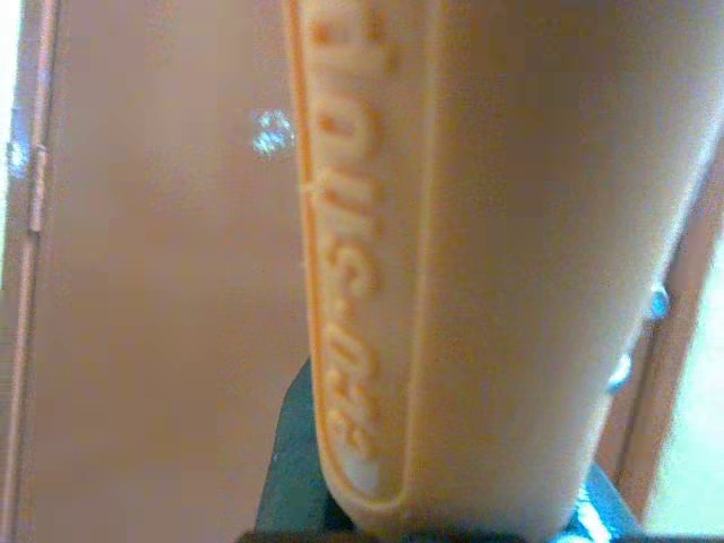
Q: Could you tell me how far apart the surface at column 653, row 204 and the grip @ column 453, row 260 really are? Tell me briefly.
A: Somewhere around 21 mm.
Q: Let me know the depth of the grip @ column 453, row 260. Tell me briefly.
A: 51 mm from the camera.
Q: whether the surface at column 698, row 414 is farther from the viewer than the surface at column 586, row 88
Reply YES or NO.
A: YES.
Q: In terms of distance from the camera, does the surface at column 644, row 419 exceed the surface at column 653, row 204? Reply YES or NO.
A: YES.
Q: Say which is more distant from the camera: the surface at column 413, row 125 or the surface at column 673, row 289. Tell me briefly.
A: I'd go with the surface at column 673, row 289.
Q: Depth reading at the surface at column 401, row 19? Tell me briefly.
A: The depth is 43 mm.
